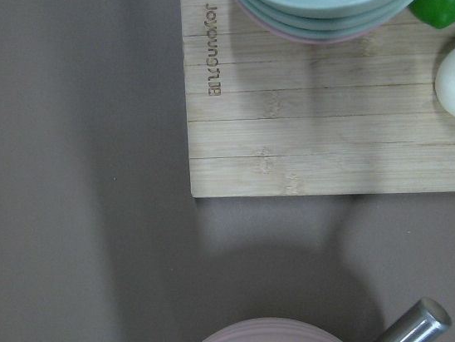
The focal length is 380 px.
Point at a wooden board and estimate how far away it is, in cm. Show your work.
Pixel: (344, 118)
Opposite edges: (185, 83), (432, 83)
Size in pixels = 432 - 185 = 247 px
Actual size ~ 19.3 cm
Depth = focal length * actual size / size in pixels = 380 * 19.3 / 247 = 29.7 cm
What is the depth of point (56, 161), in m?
0.34
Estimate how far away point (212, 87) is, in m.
0.31
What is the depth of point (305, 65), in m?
0.30
